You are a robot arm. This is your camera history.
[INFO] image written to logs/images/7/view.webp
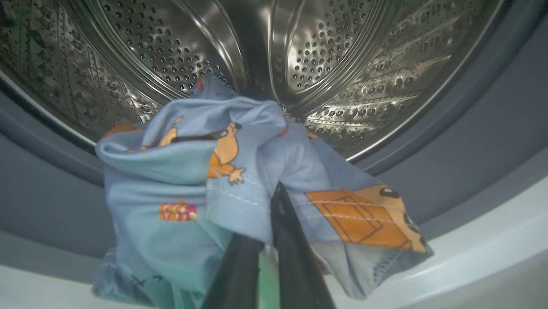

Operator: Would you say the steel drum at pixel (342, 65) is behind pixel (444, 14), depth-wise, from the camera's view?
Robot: Yes
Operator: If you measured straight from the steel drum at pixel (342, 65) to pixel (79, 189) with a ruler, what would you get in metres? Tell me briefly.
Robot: The distance is about 0.433 metres.
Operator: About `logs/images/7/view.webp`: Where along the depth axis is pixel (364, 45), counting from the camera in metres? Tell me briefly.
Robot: Roughly 0.396 metres from the viewpoint.
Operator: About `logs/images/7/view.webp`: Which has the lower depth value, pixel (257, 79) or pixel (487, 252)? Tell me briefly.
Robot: Pixel (487, 252), it seems.
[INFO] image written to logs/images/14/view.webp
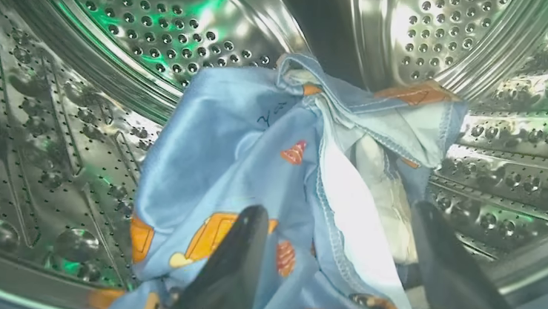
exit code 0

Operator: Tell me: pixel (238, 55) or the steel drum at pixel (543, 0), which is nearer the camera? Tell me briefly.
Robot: The steel drum at pixel (543, 0) is closer to the camera.
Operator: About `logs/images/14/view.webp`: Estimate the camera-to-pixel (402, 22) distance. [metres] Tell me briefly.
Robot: Approximately 0.343 metres.
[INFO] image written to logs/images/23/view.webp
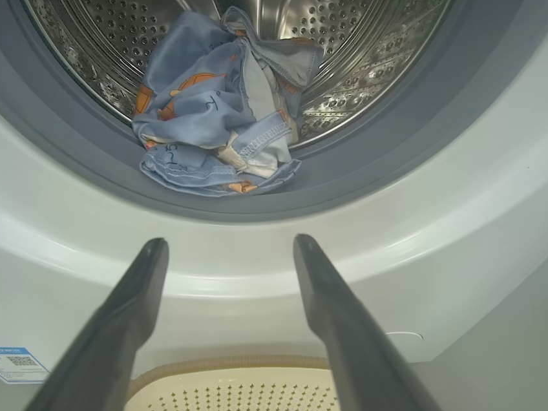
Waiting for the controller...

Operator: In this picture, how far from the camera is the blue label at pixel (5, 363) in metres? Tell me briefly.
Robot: I'd say 0.310 metres.
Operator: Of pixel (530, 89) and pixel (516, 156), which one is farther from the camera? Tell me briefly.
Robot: Pixel (516, 156) is deeper.
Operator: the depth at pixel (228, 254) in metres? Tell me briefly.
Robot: 0.271 metres.
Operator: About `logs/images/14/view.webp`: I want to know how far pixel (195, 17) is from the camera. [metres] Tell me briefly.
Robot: It's 0.376 metres away.
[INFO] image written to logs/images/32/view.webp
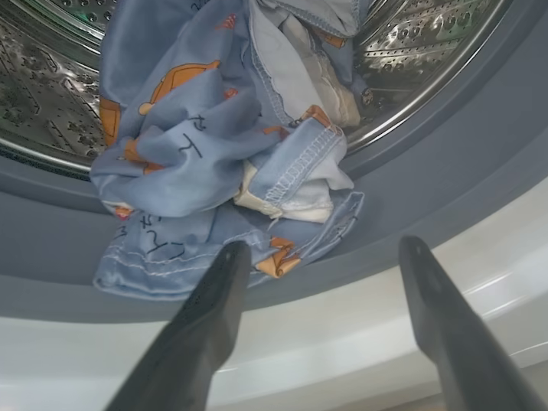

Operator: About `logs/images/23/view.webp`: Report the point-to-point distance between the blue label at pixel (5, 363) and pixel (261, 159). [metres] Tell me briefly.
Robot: 0.350 metres
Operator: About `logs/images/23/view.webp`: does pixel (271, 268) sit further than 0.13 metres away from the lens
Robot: Yes
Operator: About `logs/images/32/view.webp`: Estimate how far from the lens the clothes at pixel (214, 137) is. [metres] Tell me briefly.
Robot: 0.151 metres or so.
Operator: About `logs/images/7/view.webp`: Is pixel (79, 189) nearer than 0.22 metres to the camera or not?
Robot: Yes
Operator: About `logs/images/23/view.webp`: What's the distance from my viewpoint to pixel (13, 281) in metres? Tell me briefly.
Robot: Pixel (13, 281) sits about 0.225 metres away.
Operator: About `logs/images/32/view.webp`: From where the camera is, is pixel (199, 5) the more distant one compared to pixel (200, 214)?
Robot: Yes
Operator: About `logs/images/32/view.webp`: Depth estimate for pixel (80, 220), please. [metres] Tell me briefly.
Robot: Looks like 0.188 metres.
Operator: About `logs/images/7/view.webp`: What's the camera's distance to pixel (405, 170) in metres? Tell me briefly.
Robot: About 0.158 metres from the camera.
